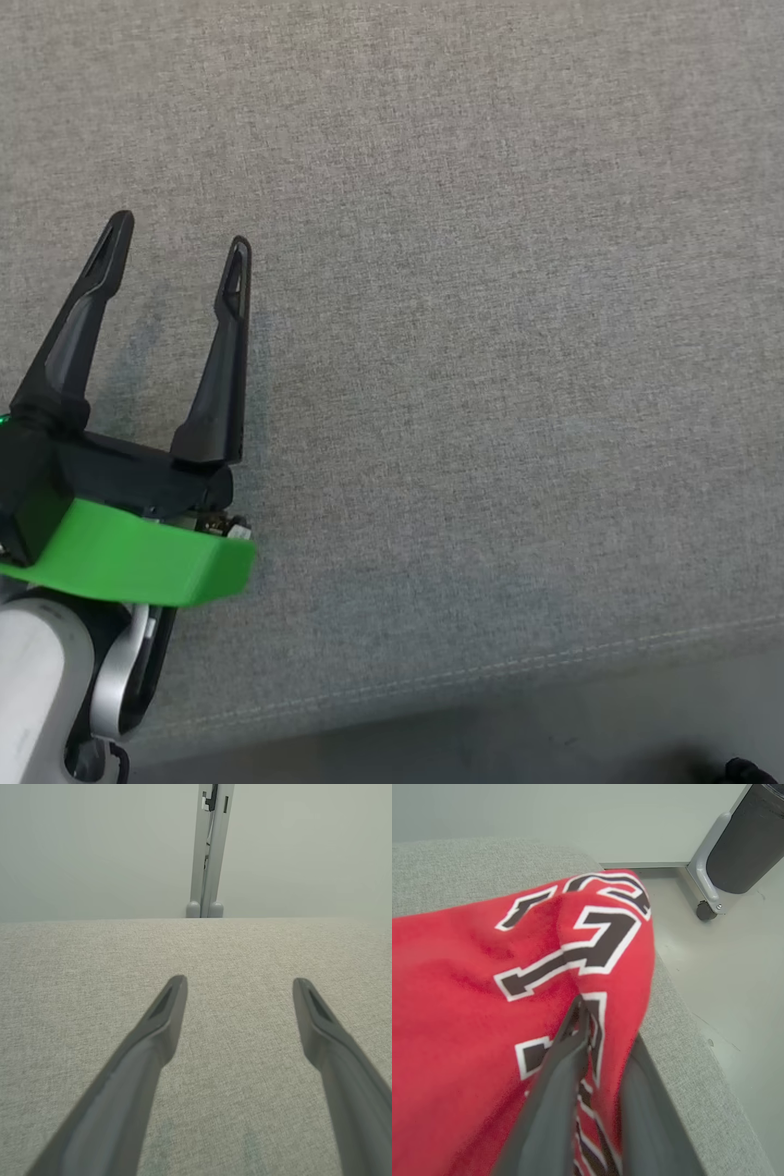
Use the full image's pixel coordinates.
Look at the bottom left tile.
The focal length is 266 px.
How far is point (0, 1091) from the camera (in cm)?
14.2
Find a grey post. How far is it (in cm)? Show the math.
Location: (208, 849)
Endpoints: (194, 849), (223, 851)
Apparent span = sqrt((223 - 194)**2 + (851 - 849)**2) = 29 px
True span ~ 7.7 cm
Distance from the camera = focal length * true span / apparent span = 266 * 7.7 / 29 = 70.6 cm
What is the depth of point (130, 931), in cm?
31.7
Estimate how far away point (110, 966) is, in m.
0.244
